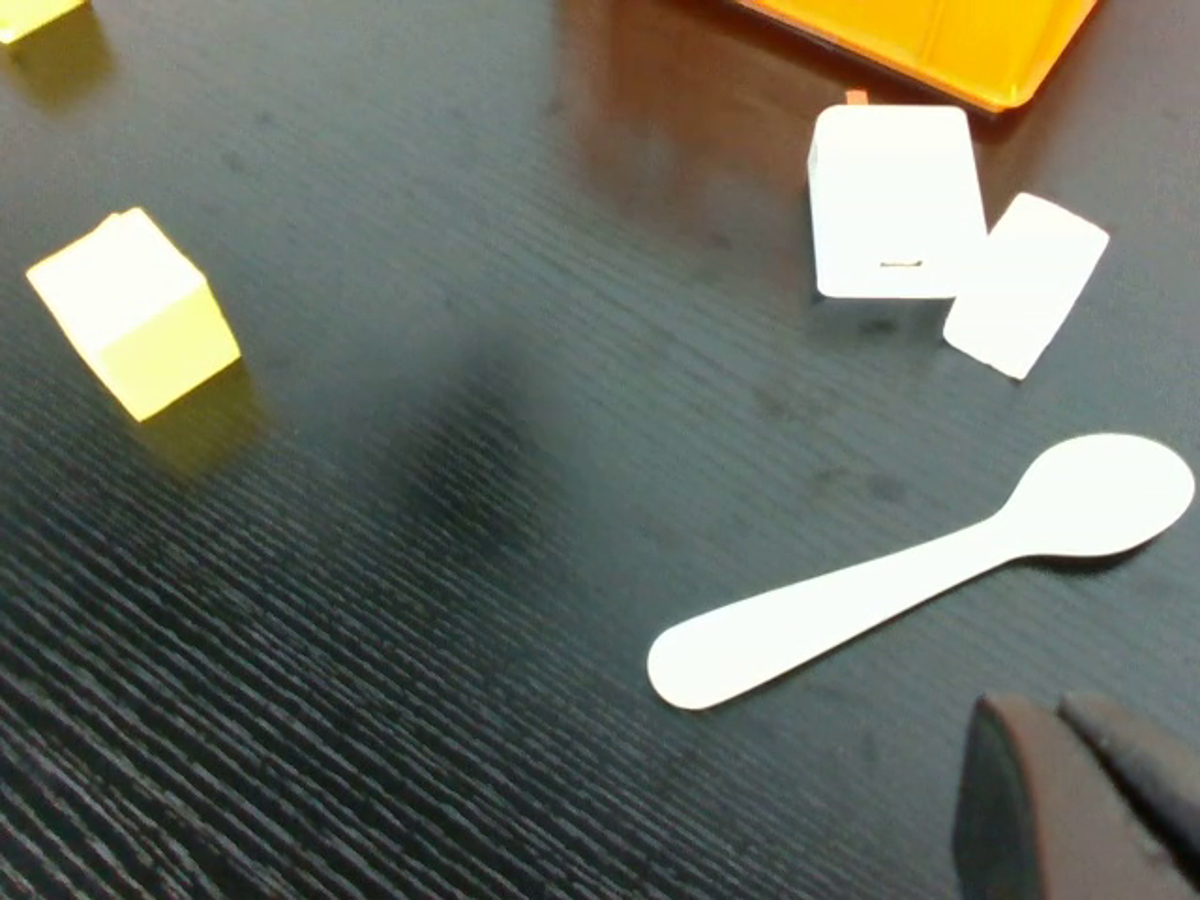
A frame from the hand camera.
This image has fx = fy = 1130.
In the horizontal range covered by the pale handle and the yellow cube at (132,300), is the yellow cube at (132,300) at the left or right end? Left.
From the viewpoint of someone looking back toward the camera, is the yellow cube at (132,300) on their left or right? Right.
A scanner reads this picture one horizontal line at a time, beginning with the top line. Which of the pale handle or the yellow cube at (132,300) does it reach first? The yellow cube.
Scanning the photo from top to bottom, do you reach the pale handle after the yellow cube at (132,300)? Yes.
